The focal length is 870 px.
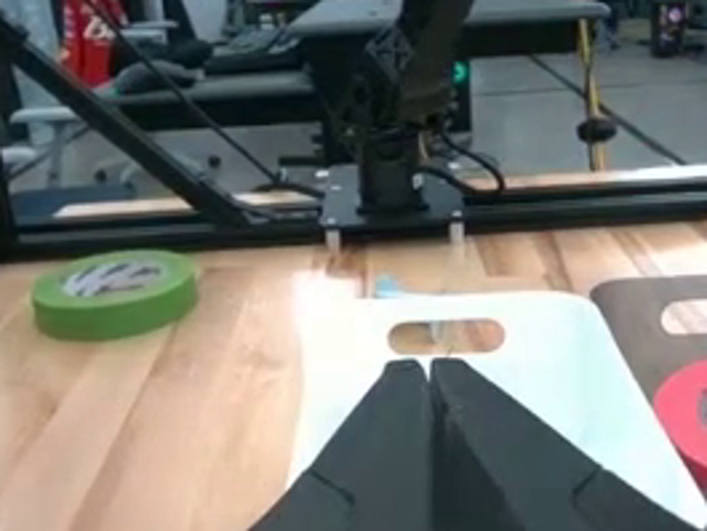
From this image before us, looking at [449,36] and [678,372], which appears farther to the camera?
[449,36]

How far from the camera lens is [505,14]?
47.46 inches

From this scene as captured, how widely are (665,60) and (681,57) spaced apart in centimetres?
10.6

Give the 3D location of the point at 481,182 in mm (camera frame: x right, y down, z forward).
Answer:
(126, -82, 852)

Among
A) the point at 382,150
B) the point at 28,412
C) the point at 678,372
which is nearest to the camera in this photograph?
the point at 678,372

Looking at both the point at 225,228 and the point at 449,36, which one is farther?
the point at 225,228

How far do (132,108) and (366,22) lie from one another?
0.368m

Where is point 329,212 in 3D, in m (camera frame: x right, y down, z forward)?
(-0.021, -0.048, 0.779)

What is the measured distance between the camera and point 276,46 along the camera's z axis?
132.1 centimetres

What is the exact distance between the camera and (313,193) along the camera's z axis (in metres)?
0.850

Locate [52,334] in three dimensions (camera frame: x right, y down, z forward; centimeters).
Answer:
(-21.5, 4.9, 61.7)

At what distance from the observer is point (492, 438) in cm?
8.1

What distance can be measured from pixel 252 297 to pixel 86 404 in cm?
17.4

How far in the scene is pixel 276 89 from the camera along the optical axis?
4.016 feet

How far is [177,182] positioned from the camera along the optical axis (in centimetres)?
75.5

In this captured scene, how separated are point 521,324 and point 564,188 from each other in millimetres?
428

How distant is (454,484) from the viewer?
8.4cm

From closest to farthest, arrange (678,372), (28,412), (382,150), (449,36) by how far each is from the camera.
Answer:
(678,372)
(28,412)
(449,36)
(382,150)

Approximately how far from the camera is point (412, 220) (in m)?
0.753

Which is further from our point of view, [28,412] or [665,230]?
[665,230]

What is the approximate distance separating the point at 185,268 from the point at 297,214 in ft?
0.505

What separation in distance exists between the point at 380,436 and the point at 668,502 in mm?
221

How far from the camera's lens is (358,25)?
1.112 m
